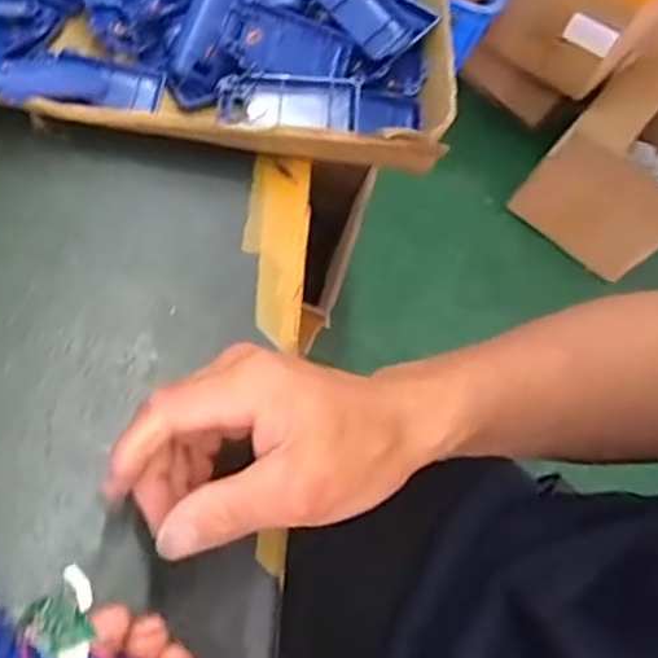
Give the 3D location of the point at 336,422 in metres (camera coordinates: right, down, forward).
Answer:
(0.000, 0.038, 0.338)

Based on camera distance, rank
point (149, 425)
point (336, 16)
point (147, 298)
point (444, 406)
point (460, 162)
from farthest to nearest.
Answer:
point (460, 162)
point (336, 16)
point (147, 298)
point (444, 406)
point (149, 425)

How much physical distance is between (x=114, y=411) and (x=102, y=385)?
0.02 m

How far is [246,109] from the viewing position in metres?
0.49

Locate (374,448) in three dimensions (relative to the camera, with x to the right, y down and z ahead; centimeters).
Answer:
(1.6, 4.8, 34.1)

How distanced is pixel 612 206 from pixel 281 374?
1.15m

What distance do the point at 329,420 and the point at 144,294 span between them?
157mm

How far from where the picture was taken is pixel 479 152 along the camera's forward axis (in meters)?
1.48

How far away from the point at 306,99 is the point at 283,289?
0.451 feet

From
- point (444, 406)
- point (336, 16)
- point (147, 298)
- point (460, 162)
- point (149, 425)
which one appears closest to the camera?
point (149, 425)

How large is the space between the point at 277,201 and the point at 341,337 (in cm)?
82.2

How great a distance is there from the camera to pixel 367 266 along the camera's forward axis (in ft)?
4.43

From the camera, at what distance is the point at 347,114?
49.3 cm

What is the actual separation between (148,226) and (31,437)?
14.5 cm

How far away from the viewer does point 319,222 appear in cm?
102.0

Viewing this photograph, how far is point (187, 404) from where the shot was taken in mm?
324

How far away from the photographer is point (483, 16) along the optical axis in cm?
129.0

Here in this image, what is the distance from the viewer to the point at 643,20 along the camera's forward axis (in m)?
1.33

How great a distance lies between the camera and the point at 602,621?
37.3cm

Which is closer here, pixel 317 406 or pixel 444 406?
pixel 317 406

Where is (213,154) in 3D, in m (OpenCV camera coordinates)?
(-0.079, -0.119, 0.487)

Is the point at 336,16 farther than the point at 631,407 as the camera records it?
Yes

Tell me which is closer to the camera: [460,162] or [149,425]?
[149,425]
